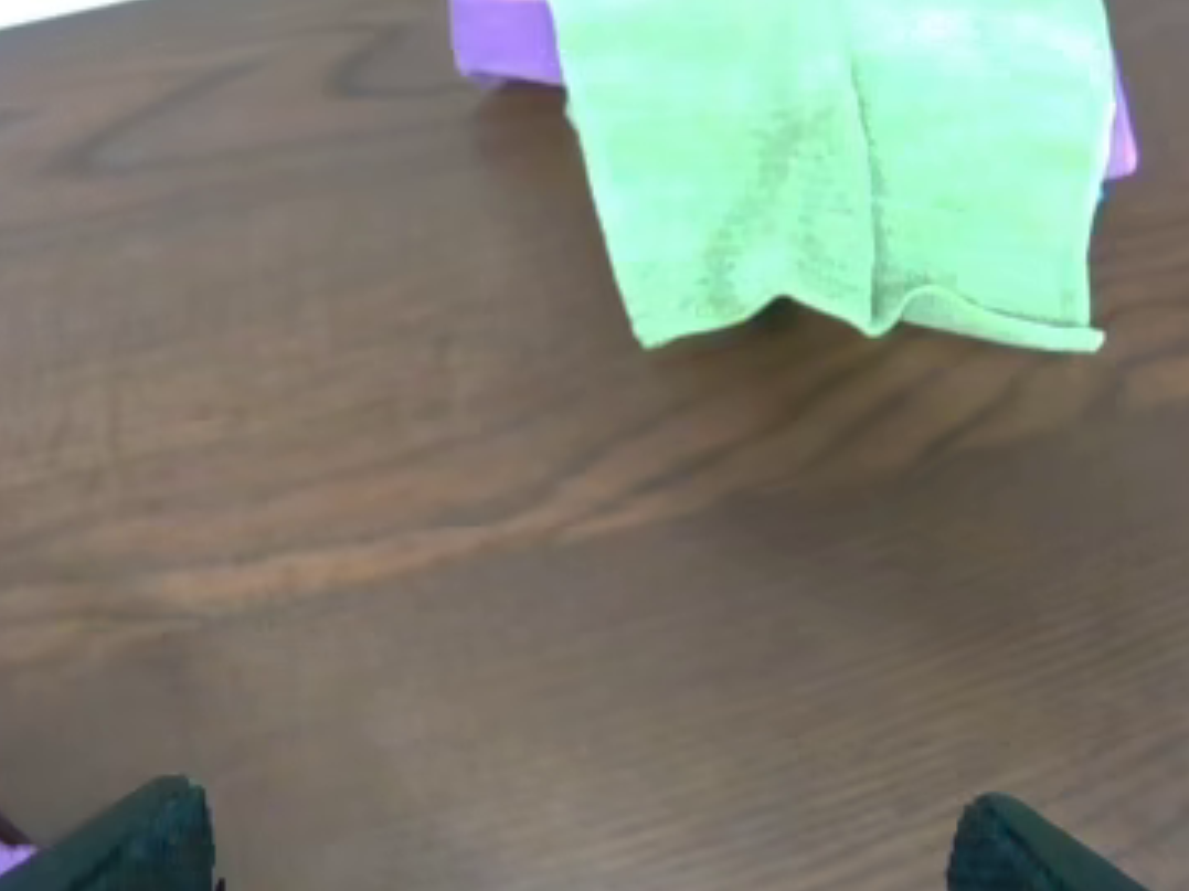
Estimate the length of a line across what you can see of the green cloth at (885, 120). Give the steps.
True span: about 21.7 cm
Edge pixels: (574, 120), (1111, 120)
Span in the image = 1111 - 574 = 537 px
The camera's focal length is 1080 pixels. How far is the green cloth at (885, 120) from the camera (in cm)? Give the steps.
Distance from the camera = focal length * true span / span in the image = 1080 * 21.7 / 537 = 43.6 cm
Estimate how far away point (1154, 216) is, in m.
0.454
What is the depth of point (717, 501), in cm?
41.2
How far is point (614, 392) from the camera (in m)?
0.436
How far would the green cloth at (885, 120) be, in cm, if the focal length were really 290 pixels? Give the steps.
Distance from the camera = focal length * true span / span in the image = 290 * 21.7 / 537 = 11.7 cm
